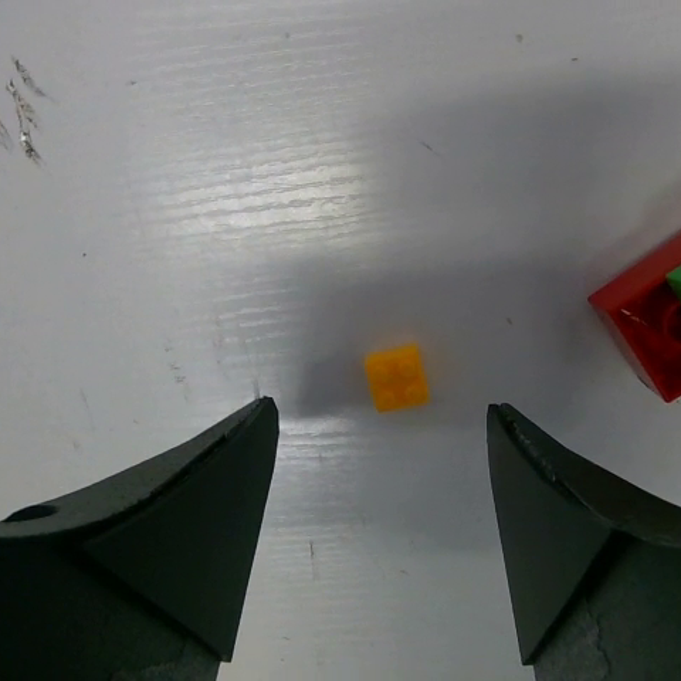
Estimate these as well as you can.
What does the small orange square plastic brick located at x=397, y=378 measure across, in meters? 0.018 meters.
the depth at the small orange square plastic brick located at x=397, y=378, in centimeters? 16.4 centimeters.
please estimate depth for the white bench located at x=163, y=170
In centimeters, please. 15.5 centimeters.
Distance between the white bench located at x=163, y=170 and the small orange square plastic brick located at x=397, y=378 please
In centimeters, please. 8.9 centimeters.
